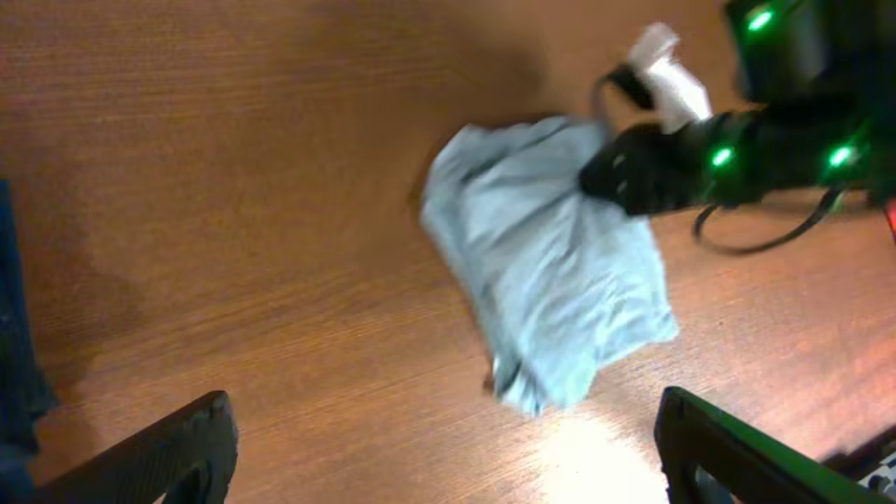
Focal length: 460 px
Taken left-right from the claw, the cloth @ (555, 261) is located 9.0 cm to the right.
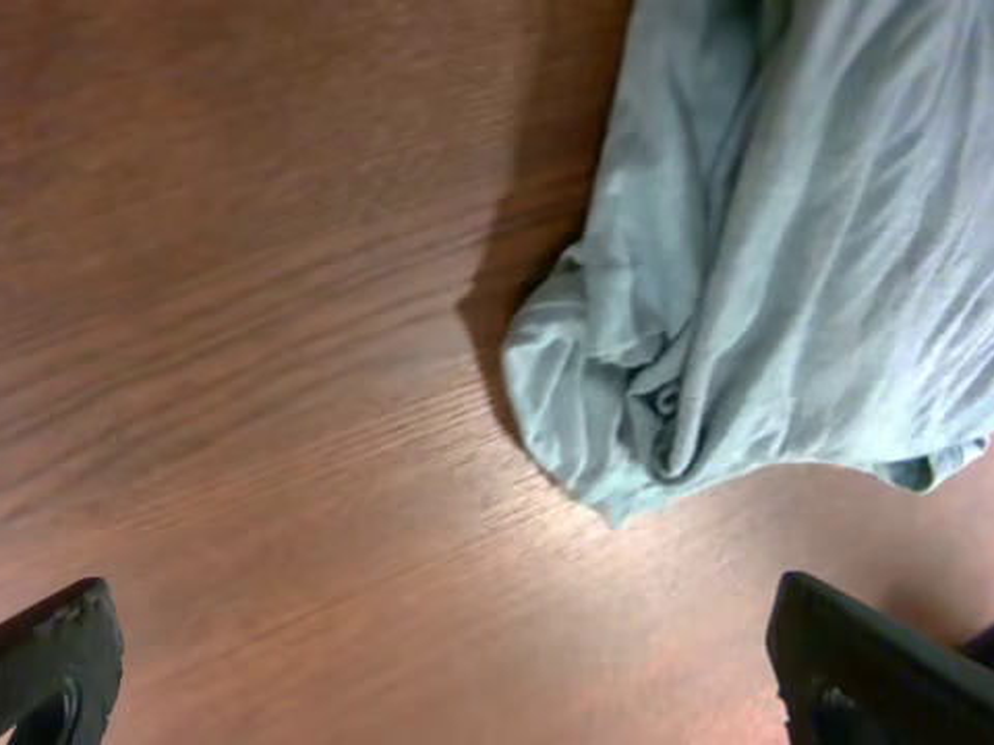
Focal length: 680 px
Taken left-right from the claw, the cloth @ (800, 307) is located 9.7 cm to the right.
